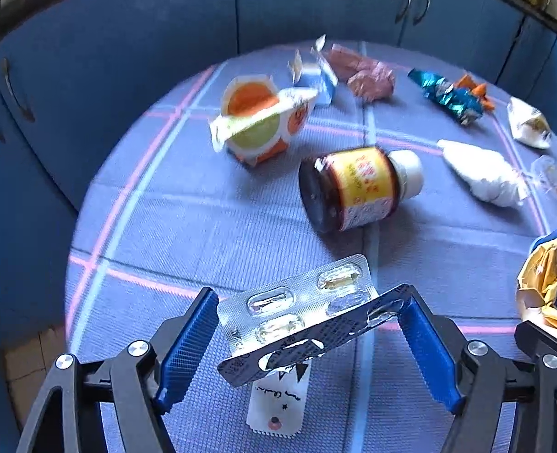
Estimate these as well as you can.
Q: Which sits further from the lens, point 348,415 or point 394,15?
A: point 394,15
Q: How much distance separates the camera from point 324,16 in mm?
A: 377
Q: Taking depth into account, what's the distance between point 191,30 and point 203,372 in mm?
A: 399
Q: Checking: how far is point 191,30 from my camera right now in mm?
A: 311
